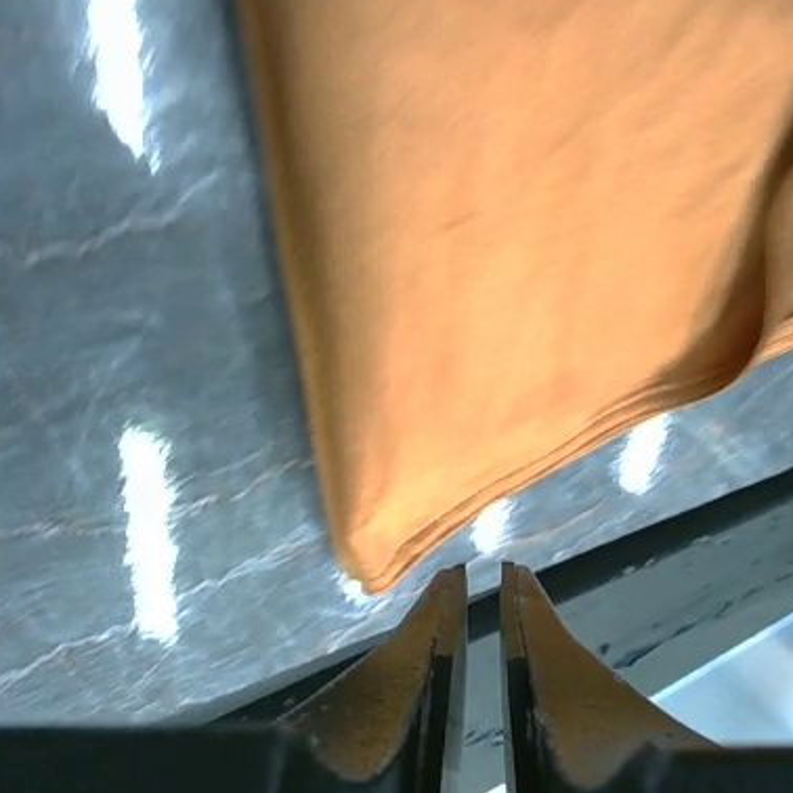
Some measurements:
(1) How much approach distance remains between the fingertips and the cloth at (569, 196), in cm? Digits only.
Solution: 6.9
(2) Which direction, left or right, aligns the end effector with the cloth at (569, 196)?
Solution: right
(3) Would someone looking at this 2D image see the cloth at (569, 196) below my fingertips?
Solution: no
